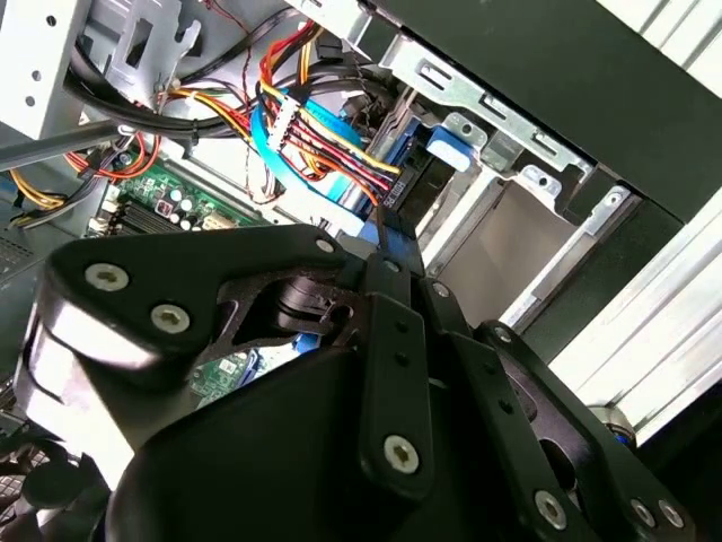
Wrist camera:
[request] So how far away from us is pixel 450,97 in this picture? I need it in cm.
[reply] approx. 15.0 centimeters
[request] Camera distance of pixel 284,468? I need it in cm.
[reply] approx. 6.3 centimeters
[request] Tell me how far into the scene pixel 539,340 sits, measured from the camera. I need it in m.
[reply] approx. 0.181 meters
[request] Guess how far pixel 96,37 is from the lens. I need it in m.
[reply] approx. 0.293 meters
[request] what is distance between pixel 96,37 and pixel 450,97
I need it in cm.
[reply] approx. 26.7 centimeters
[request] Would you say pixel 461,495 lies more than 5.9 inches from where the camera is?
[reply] no
